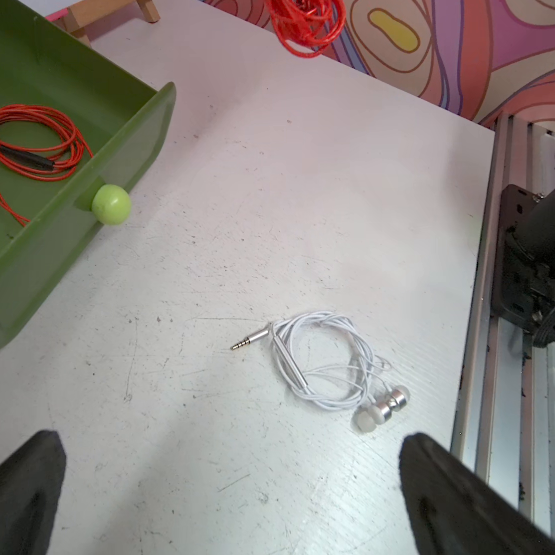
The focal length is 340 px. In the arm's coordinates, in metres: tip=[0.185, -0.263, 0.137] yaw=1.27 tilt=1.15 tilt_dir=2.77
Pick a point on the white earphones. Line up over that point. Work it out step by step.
White earphones: at (325, 362)
Spot straight below the gripper: (208, 500)
Gap right in the picture ≈ 0.084 m
Gap up in the picture ≈ 0.081 m
Picture right, in the arm's axes = (cos(yaw), sin(yaw)) = (cos(1.27), sin(1.27)) = (0.296, 0.955)
Picture up, in the arm's axes = (-sin(yaw), cos(yaw)) = (-0.955, 0.296)
Move = gap right × picture right + gap up × picture up = 0.084 × (0.296, 0.955) + 0.081 × (-0.955, 0.296) = (-0.052, 0.104) m
Goal = tip + move = (0.185, -0.263) + (-0.052, 0.104) = (0.133, -0.159) m
Distance to move = √((-0.052)² + 0.104²) = 0.116 m
Lined up before moving (within 0.02 m)? 0.116 ≥ 0.02, so no
